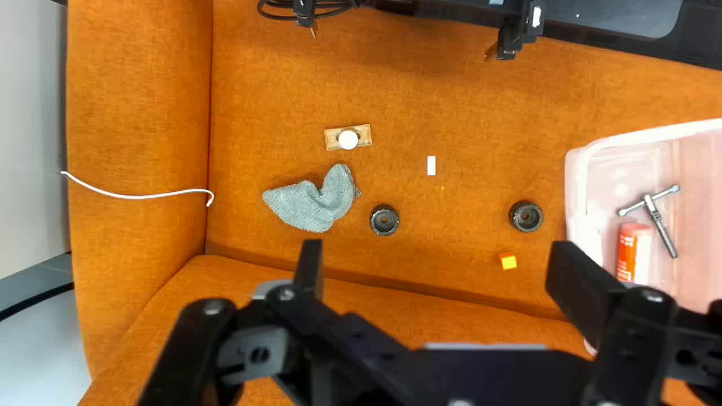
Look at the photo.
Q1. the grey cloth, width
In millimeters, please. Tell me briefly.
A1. About 108 mm, judging by the image.

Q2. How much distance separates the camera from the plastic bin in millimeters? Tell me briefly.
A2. The camera is 726 mm from the plastic bin.

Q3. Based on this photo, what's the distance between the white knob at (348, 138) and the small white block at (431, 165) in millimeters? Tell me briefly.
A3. Around 175 mm.

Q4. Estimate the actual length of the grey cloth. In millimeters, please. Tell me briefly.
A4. Roughly 168 mm at its longest.

